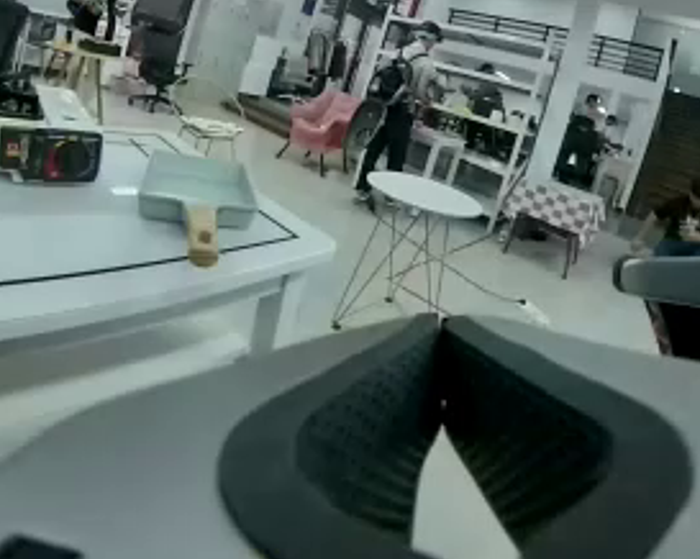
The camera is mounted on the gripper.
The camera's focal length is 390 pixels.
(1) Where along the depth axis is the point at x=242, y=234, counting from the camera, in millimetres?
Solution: about 537 millimetres
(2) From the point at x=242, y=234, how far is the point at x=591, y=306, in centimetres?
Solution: about 253.4 centimetres
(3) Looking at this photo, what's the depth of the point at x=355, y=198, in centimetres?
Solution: about 329.3 centimetres
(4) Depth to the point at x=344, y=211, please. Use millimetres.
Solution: about 2999 millimetres
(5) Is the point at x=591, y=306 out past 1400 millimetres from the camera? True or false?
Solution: true
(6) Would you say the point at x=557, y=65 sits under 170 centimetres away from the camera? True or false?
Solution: false
